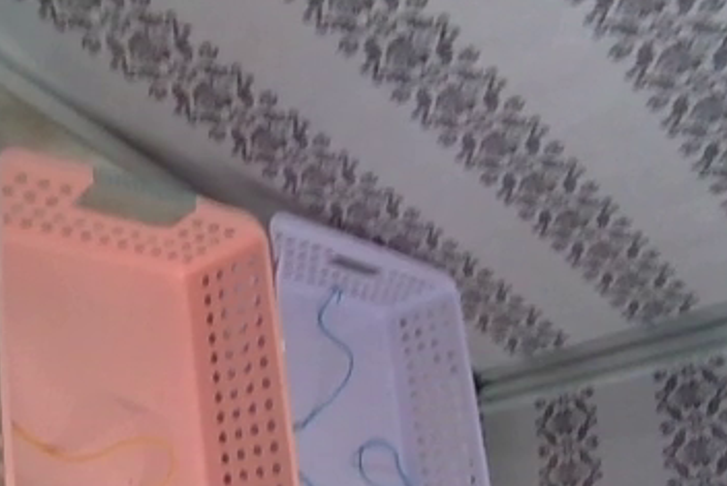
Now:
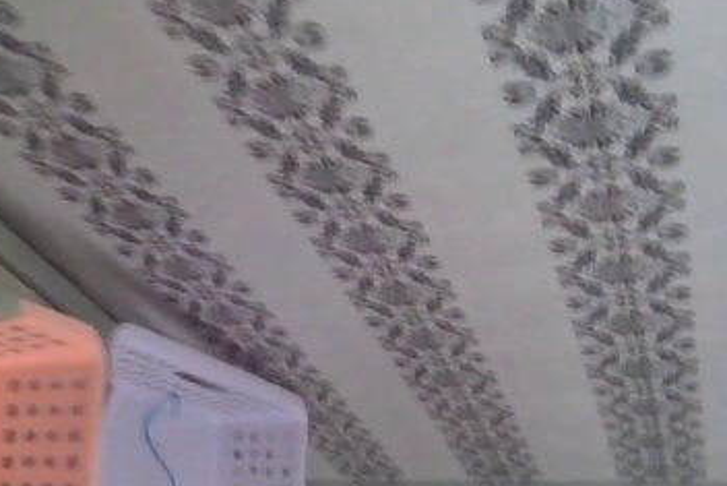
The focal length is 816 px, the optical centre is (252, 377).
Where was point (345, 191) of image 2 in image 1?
[425, 58]
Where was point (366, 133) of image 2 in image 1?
[425, 1]
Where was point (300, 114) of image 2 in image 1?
[370, 3]
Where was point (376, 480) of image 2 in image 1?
[545, 351]
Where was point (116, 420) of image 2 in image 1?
[293, 314]
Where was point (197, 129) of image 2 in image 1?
[296, 43]
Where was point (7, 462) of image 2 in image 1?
[212, 338]
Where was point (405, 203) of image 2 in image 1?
[476, 54]
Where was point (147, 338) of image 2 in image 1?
[300, 224]
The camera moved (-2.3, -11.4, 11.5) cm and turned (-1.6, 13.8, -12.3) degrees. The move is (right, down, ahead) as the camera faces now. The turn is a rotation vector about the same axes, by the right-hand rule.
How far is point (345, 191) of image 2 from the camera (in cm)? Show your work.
Same point in image 1: (425, 58)
Lens distortion: small
Without the rotation = (425, 58) rotated by (1.6, -13.8, 12.3) degrees = (293, 65)
Shift in y = 65 - 191 = -126 px
Pixels from centre = 65 - 377 = -312 px
Depth = (focal length * move down - pixels from centre * move ahead) / shift = (816 * (-11.4) - (-312) * 11.5) / (-126) = (-9302.4 - (-3588)) / (-126) = -5714.4 / (-126) = 45.4 cm
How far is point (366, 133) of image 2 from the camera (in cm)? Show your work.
Same point in image 1: (425, 1)
Lens distortion: small
Without the rotation = (425, 1) rotated by (1.6, -13.8, 12.3) degrees = (305, 10)
Shift in y = 10 - 133 = -123 px
Pixels from centre = 10 - 377 = -367 px
Depth = (focal length * move down - pixels from centre * move ahead) / shift = (816 * (-11.4) - (-367) * 11.5) / (-123) = (-9302.4 - (-4220.5)) / (-123) = -5081.9 / (-123) = 41.3 cm
